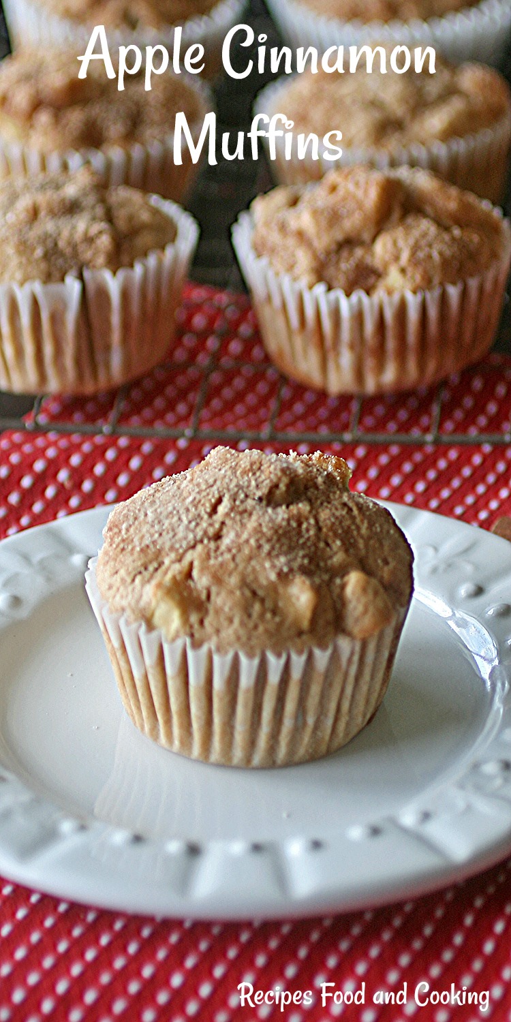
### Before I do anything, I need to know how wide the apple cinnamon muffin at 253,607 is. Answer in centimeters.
7.0cm

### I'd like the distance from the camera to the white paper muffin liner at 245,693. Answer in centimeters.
Close to 38.2cm.

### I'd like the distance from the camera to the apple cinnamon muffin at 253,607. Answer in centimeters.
Estimated at 37.4cm.

